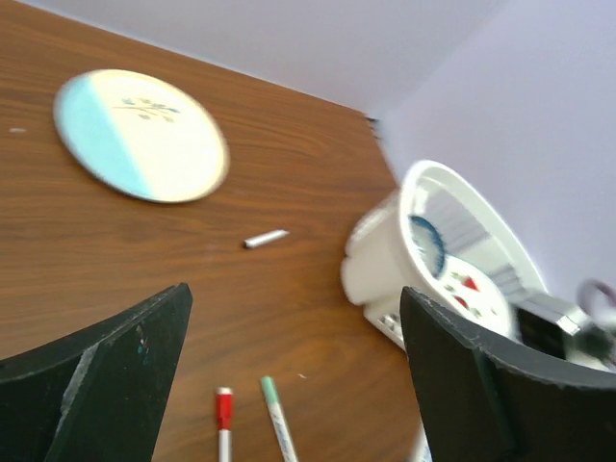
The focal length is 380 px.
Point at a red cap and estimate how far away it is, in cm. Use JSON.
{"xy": [225, 394], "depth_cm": 39.2}
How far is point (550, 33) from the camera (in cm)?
70.2
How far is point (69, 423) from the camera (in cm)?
7.4
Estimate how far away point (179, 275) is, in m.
0.433
